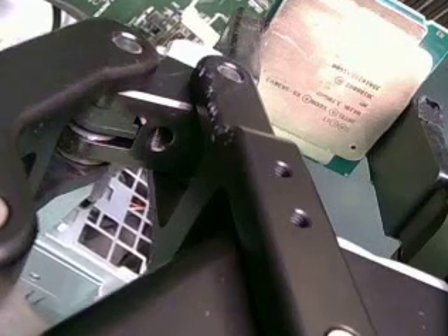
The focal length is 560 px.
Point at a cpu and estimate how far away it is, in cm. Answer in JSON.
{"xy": [352, 65], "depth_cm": 14.2}
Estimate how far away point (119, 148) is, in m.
0.104
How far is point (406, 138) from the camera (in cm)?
14.4
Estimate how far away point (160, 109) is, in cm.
10.6
